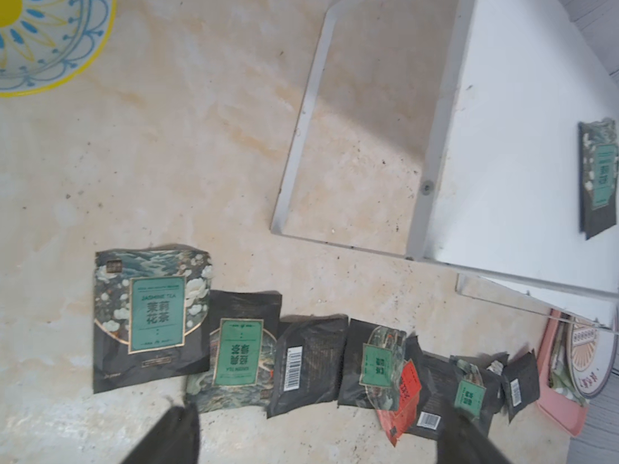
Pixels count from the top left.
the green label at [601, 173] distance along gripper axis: 8.6in
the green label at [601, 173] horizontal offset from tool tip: right 9.4in
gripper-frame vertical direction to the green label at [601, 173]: down
